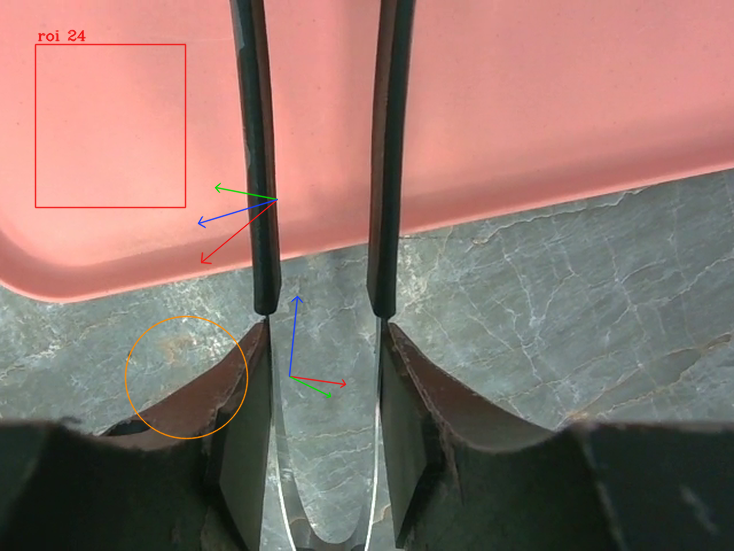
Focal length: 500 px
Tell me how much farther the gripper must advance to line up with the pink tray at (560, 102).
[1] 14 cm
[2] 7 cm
[2] 7 cm
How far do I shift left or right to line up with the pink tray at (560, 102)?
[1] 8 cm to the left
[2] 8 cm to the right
[2] 8 cm to the right
